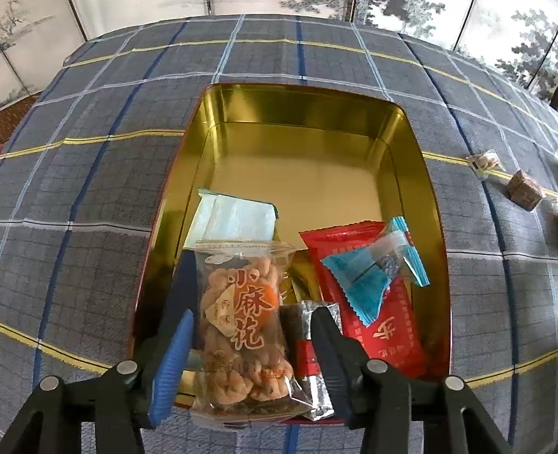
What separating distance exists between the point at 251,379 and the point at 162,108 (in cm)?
28.0

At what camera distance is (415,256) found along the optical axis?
0.474ft

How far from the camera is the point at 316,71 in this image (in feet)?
1.02

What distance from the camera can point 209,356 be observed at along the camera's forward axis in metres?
0.11

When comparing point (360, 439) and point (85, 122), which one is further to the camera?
point (85, 122)

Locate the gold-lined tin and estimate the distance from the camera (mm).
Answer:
[411,152], 200 mm

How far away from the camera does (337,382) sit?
7.8 centimetres

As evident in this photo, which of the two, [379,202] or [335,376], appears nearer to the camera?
[335,376]

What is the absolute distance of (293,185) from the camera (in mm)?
225

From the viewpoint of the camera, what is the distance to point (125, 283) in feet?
0.59

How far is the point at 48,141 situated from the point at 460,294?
47.3 centimetres

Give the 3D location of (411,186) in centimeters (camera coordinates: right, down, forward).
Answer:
(10.7, -3.4, 20.5)

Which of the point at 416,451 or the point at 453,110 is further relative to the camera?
the point at 453,110

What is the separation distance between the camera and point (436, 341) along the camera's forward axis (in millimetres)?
138

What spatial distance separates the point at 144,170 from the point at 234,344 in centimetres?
18.5

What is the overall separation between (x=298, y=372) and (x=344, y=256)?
6.4cm

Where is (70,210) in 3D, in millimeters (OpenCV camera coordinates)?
(-193, -19, 204)

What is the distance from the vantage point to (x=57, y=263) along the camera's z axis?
18.0cm

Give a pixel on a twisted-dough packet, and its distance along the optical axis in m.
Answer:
(243, 324), 0.117 m
